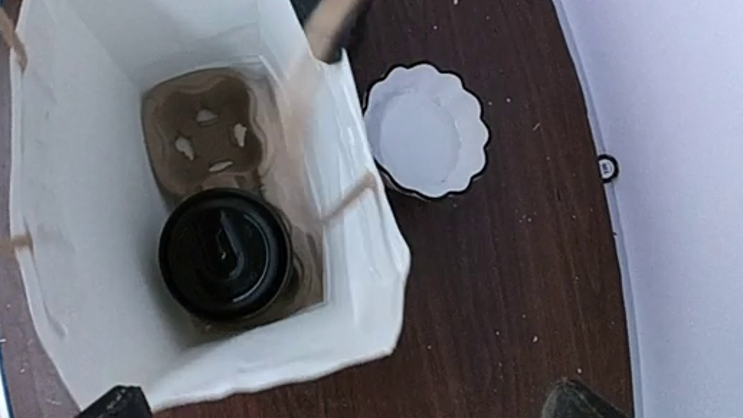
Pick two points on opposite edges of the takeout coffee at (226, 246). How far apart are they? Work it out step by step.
True size ≈ 8.8 cm
Edge pixels: (226, 189), (226, 325)
Size in pixels = 325 − 189 = 136 px
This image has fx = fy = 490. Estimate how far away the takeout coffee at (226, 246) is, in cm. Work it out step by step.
Distance = focal length × true size ÷ size in pixels = 490 × 8.8 ÷ 136 = 31.7 cm
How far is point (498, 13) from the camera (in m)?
0.59
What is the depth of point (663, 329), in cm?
51.8
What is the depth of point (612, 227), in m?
0.57
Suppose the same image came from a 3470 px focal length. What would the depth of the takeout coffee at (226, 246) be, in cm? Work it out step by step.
Distance = focal length × true size ÷ size in pixels = 3470 × 8.8 ÷ 136 = 224.5 cm
